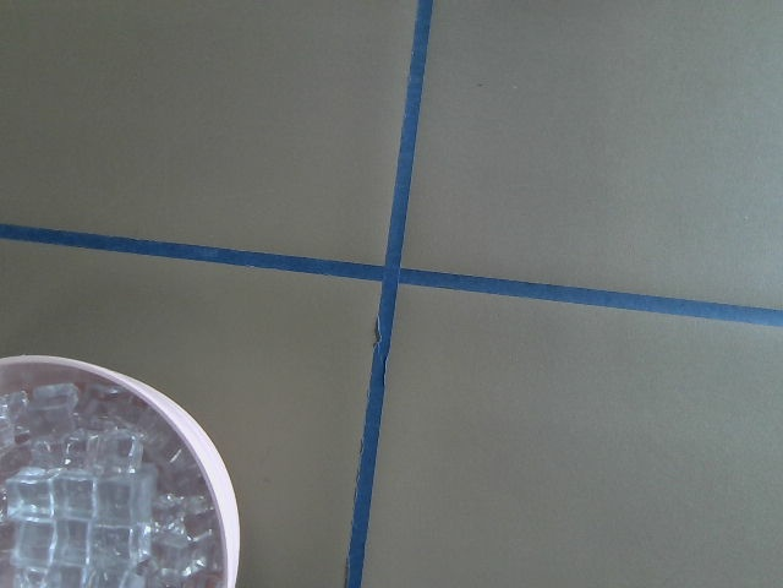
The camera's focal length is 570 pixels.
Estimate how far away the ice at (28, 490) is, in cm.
30.9
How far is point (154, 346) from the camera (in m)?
0.375
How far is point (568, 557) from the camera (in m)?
0.351
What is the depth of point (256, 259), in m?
0.376
